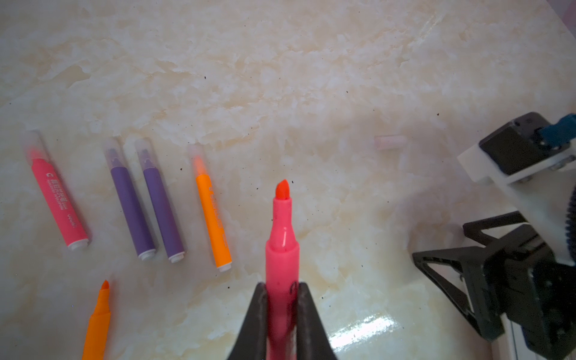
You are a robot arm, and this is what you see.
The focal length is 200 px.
the uncapped pink-red pen near (281,237) distance from viewpoint (inches): 3.2
farther one between the spot at pixel (480,274) and the spot at pixel (222,336): spot at pixel (222,336)
the spot at pixel (264,189) range from camera (inches): 9.4
